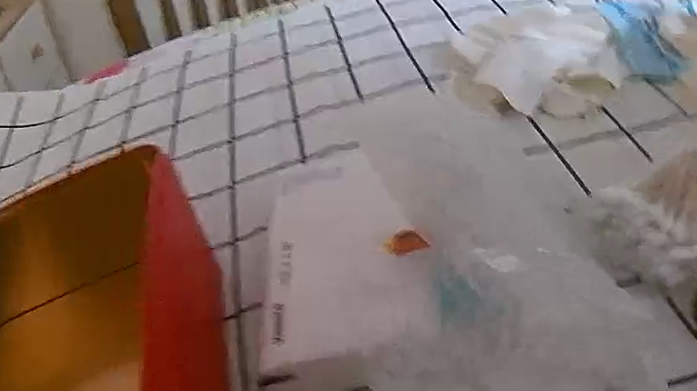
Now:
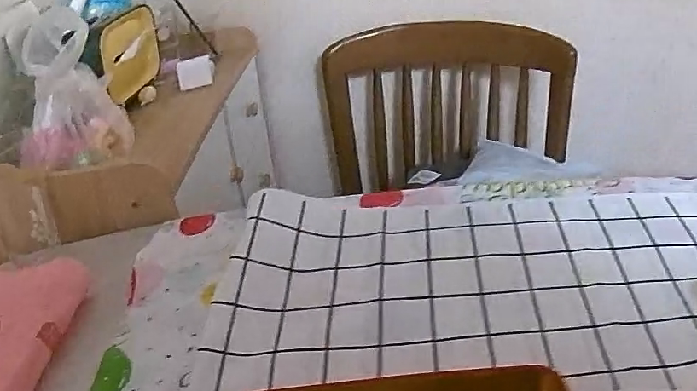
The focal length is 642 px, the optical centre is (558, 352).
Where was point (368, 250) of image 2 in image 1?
[74, 123]
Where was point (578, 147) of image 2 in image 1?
hidden
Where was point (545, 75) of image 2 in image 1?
out of view
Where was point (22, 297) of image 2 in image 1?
out of view
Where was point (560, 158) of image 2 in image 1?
hidden
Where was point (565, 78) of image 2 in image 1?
out of view
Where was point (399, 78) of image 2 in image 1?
out of view
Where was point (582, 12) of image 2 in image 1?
out of view
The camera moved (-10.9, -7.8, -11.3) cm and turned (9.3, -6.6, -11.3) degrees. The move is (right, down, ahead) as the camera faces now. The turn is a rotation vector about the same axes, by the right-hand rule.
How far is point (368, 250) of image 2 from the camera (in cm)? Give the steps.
Match in image 1: (74, 123)
Lens distortion: too large to triangulate
Depth ~ 50.7 cm
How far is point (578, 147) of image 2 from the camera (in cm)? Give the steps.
Match in image 1: hidden, so can't triangulate
Depth ~ 129.3 cm
